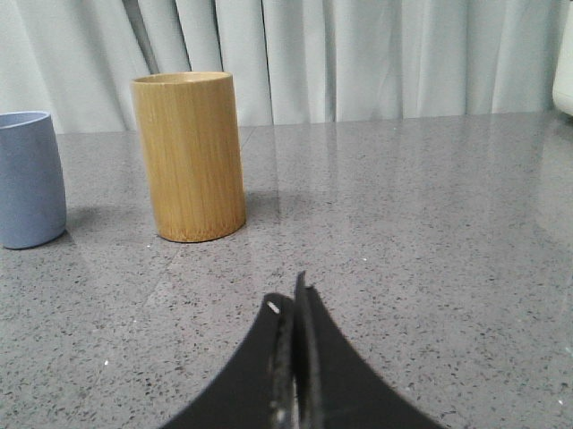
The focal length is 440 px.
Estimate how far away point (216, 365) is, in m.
0.235
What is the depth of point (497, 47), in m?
0.684
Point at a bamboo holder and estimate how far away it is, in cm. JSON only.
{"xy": [185, 113], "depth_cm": 32.7}
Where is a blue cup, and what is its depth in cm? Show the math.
Location: (32, 192)
Edges: (33, 112), (33, 246)
Size in the image = 246 − 112 = 134 px
Physical size ≈ 11.9 cm
Depth = focal length × physical size / size in the image = 440 × 11.9 / 134 = 39.1 cm
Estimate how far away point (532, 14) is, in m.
0.655
